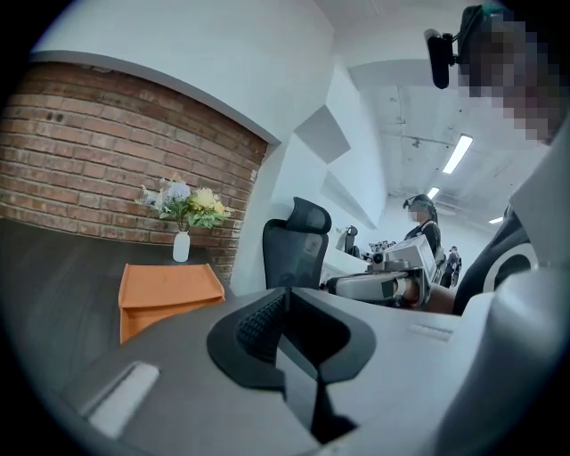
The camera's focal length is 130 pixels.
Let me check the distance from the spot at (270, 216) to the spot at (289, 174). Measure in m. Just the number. 0.254
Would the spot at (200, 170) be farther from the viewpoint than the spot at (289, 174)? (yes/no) No
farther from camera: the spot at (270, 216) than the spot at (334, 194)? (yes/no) No
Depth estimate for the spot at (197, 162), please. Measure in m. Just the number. 0.517
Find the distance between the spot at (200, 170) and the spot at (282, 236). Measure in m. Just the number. 0.505
